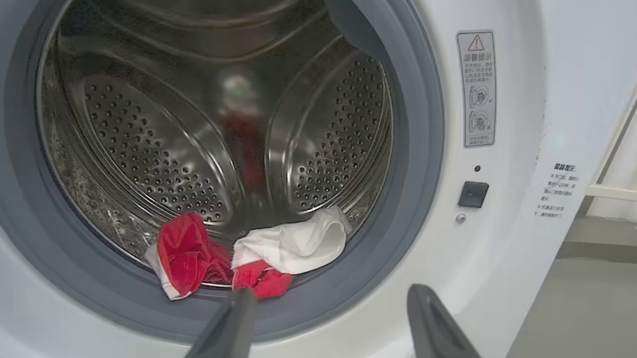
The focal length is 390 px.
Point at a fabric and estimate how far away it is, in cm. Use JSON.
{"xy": [296, 248], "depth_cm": 39.7}
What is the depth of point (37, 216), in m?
0.272
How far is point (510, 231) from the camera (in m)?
0.325
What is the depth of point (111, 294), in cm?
31.1
